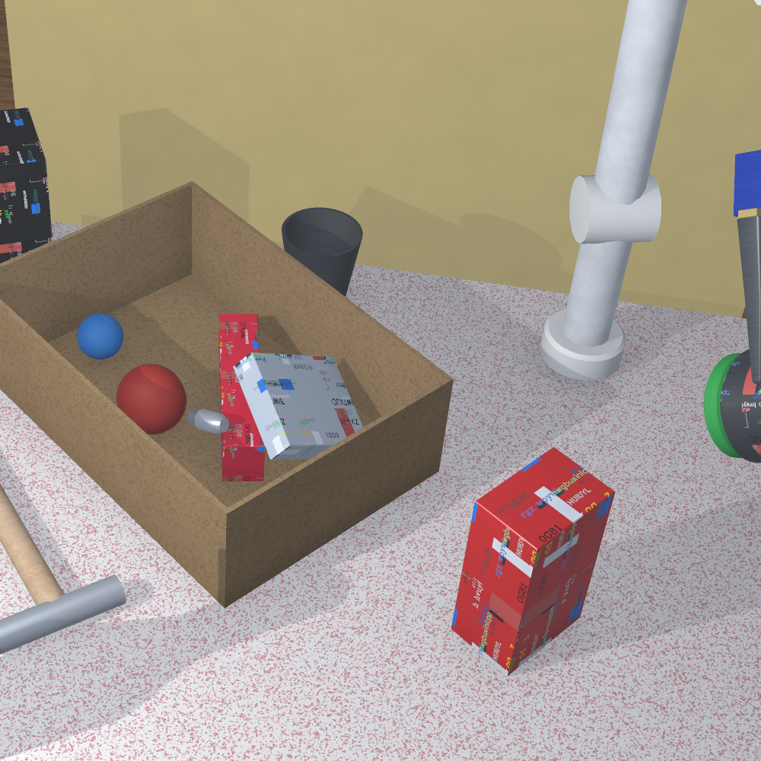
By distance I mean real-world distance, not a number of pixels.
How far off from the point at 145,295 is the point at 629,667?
642 millimetres

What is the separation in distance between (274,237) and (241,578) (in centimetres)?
72.5

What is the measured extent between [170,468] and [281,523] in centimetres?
10.6

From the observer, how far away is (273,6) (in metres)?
1.656

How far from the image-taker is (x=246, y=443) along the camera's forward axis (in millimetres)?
1327

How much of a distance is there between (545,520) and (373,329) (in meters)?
0.307

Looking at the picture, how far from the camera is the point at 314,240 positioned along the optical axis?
156.1 cm

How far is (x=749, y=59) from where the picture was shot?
5.352 ft

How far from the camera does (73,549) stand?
1283mm

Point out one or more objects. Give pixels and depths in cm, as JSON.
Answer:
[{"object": "box", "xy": [530, 558], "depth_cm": 112.5}]

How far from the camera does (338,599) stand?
4.159ft

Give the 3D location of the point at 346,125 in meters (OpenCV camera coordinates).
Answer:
(-0.041, -0.305, 1.751)

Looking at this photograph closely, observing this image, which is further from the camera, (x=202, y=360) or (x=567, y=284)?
(x=567, y=284)

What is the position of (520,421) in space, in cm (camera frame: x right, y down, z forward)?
(13.9, 4.0, 145.2)

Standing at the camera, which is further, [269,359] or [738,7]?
[738,7]

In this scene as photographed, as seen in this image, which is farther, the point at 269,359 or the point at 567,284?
the point at 567,284

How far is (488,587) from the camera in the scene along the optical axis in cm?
118.4

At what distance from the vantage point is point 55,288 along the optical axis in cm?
144.0
